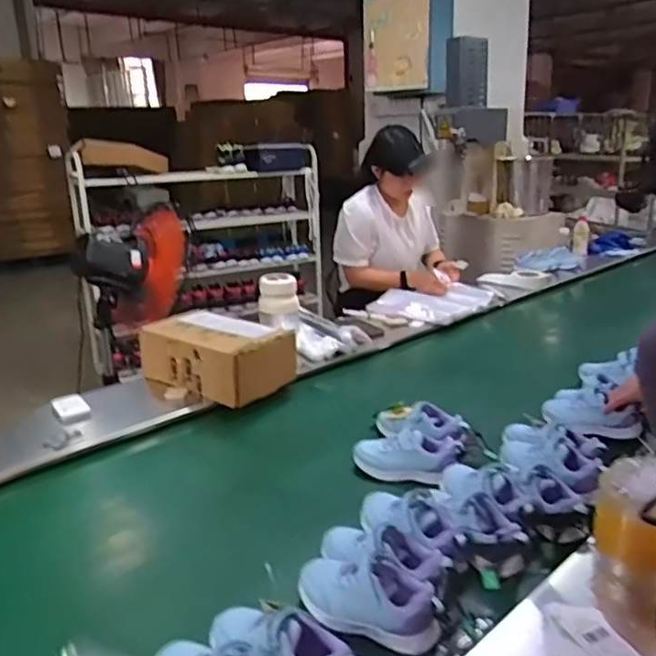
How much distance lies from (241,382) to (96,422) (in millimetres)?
298

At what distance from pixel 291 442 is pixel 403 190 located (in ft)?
3.770

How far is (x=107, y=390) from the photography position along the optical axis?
4.456 feet

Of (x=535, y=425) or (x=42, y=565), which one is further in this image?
(x=535, y=425)

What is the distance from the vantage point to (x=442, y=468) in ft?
3.384

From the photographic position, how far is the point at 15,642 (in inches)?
38.64

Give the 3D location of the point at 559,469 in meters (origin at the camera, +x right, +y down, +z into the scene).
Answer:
(0.356, 0.217, 0.952)

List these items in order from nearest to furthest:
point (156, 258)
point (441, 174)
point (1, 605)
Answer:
point (1, 605) < point (156, 258) < point (441, 174)

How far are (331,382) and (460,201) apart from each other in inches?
63.53

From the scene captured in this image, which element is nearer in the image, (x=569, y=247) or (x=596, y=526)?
(x=596, y=526)

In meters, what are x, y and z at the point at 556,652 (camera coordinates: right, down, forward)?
(0.240, 0.341, 0.655)

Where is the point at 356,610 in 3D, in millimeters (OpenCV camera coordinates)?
(34, 329, 732)

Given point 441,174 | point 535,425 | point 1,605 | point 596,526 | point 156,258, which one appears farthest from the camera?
point 441,174

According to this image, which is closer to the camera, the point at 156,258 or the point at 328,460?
the point at 328,460

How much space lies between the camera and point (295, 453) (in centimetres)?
112.8

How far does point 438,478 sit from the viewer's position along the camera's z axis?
1.025m

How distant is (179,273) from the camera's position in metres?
1.926

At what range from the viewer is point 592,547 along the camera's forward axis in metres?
0.858

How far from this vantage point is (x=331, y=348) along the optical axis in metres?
1.563

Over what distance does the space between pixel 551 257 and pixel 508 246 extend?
18.0 centimetres

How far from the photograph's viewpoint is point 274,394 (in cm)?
140.0

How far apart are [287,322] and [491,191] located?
1569 mm

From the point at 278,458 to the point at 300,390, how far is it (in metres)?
0.333
